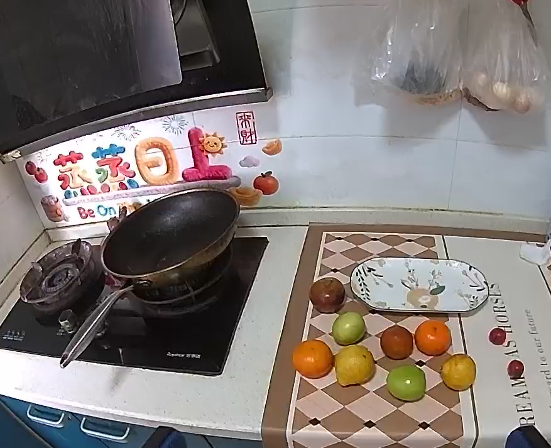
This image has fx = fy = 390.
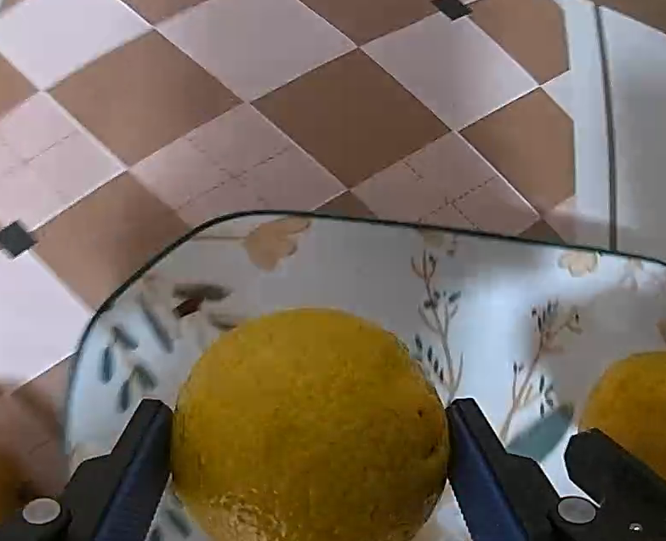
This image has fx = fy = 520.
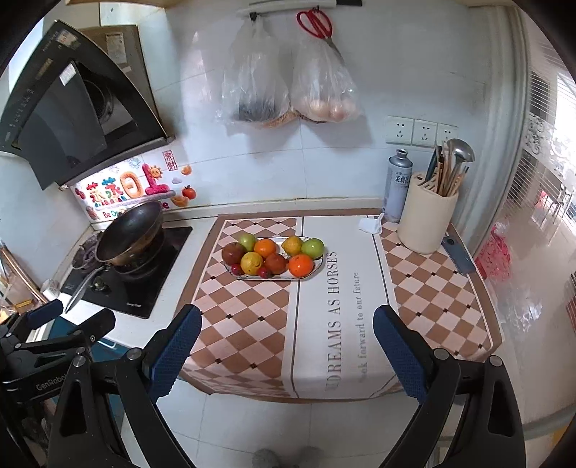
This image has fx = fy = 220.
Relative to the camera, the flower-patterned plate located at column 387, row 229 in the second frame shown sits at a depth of 0.167 m.
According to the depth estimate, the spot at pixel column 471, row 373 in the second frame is 0.191 m from the camera.
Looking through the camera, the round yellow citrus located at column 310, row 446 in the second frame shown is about 0.090 m away.
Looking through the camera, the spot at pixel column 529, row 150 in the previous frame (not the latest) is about 0.207 m away.
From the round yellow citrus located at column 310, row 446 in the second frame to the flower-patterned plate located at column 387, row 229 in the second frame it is 0.092 m.
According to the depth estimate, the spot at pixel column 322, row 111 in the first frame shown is 0.823 m from the camera.
